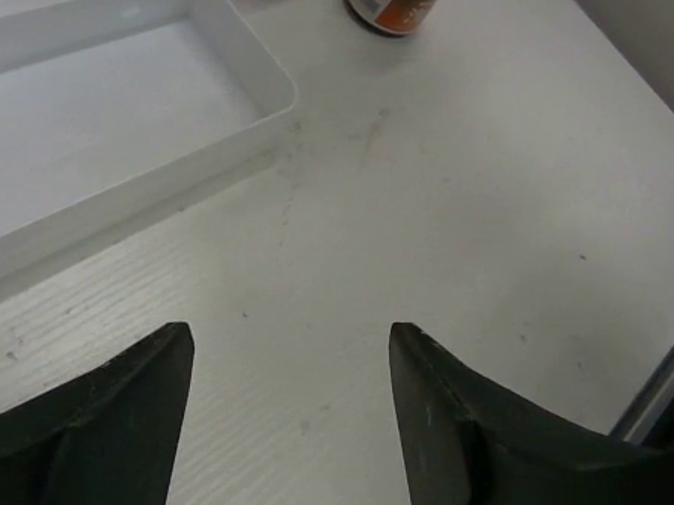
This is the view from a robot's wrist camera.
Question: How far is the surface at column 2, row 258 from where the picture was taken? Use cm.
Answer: The distance between the lens and the surface at column 2, row 258 is 23.3 centimetres.

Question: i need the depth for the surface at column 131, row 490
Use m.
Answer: The distance between the lens and the surface at column 131, row 490 is 0.100 metres.

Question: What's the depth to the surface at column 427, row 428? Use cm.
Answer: From where the picture was taken, the surface at column 427, row 428 is about 10.5 centimetres away.

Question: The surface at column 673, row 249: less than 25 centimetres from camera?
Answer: No

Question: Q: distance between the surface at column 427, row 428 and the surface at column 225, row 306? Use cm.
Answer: distance from the surface at column 427, row 428 to the surface at column 225, row 306 is roughly 19.2 centimetres

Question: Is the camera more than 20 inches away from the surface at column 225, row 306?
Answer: No

